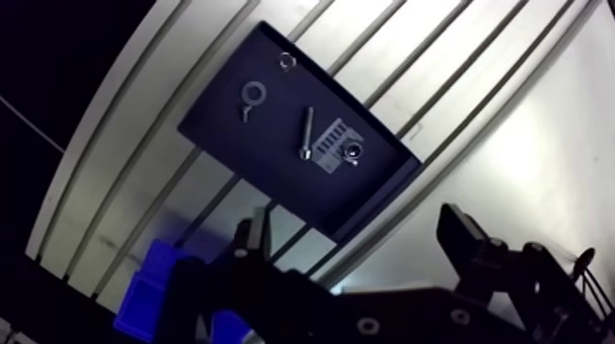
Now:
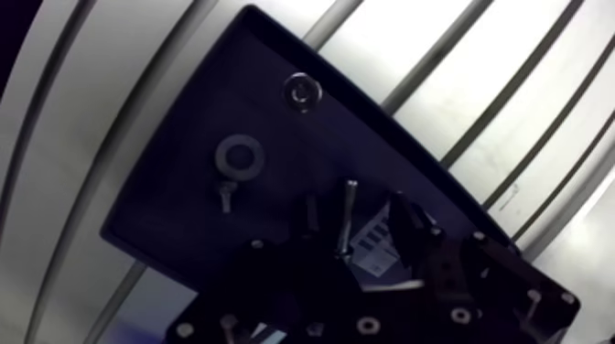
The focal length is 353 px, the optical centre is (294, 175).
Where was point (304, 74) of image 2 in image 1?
[287, 53]
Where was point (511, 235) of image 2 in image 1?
[422, 158]
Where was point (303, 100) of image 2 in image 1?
[286, 66]
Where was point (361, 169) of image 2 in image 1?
[316, 104]
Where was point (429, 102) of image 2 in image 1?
[354, 70]
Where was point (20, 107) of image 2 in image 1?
[130, 63]
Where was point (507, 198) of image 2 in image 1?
[414, 132]
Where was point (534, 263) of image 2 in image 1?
[444, 183]
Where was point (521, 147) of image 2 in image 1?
[419, 99]
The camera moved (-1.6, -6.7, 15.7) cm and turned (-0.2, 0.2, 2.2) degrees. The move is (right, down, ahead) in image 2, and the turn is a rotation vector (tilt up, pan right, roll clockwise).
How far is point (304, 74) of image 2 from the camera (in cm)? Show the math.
Match in image 1: (287, 53)
Lens distortion: small
Without the rotation = (287, 53) rotated by (0.2, -0.2, -2.2) degrees = (281, 52)
Disparity in x = 281 - 304 = -23 px
Pixels from centre = 281 - 294 = -13 px
Depth = (focal length * move right - pixels from centre * move ahead) / disparity = (353 * (-1.6) - (-13) * 15.7) / (-23) = (-564.8 - (-204.1)) / (-23) = -360.7 / (-23) = 15.7 cm
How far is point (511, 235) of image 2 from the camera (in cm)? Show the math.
Match in image 1: (422, 158)
Lens distortion: too large to triangulate
Depth ≈ 21.7 cm
